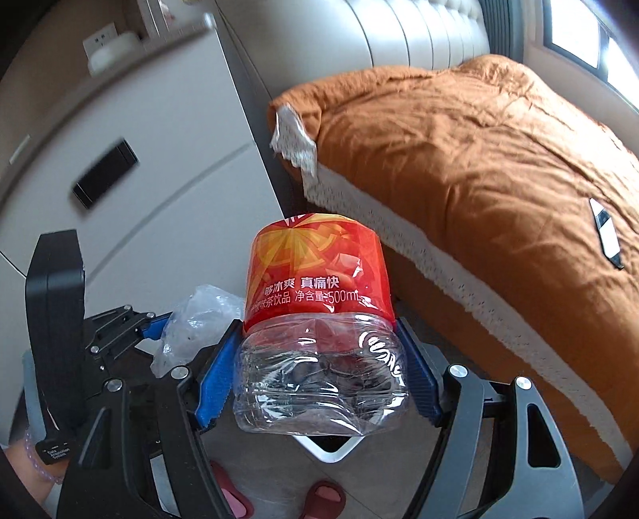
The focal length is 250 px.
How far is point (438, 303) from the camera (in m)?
0.473
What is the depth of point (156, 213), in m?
0.231
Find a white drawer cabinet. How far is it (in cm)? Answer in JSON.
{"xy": [131, 168], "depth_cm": 18.0}
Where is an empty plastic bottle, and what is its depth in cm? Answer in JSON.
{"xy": [320, 319], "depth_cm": 8.4}
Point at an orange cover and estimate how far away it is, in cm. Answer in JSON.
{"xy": [479, 159], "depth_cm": 33.2}
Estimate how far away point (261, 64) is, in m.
0.395
